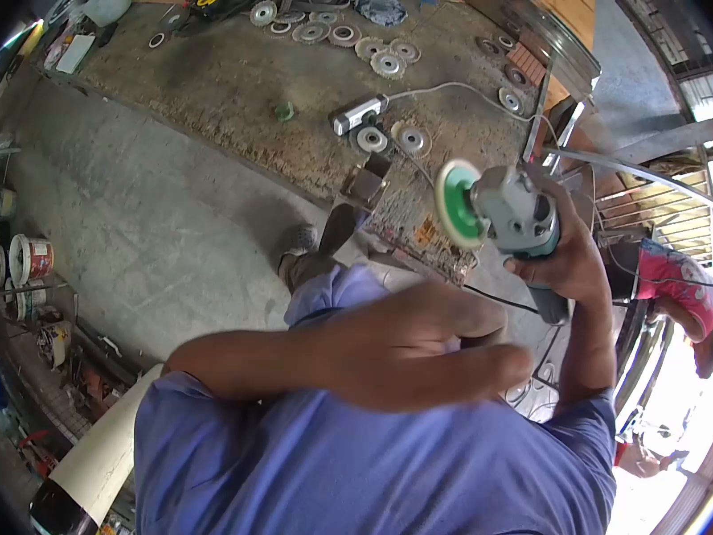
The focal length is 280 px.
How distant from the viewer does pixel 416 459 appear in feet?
0.512

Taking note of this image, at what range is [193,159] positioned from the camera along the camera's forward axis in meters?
1.101

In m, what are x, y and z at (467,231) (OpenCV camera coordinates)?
(0.122, -0.040, 0.282)

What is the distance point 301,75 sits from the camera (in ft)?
1.572

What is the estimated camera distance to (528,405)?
5.529ft

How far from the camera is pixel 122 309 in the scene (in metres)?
1.056

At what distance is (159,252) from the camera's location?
1.119 meters

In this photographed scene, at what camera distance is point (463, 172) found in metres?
0.277

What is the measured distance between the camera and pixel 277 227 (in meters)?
1.217

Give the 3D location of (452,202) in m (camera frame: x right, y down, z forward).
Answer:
(0.099, -0.067, 0.267)

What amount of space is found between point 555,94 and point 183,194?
2.103m

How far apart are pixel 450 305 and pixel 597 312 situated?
0.229 meters

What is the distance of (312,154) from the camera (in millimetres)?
502

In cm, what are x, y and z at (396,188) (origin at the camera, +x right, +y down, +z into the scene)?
(8.0, -16.0, 54.1)

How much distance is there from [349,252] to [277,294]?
39.8cm
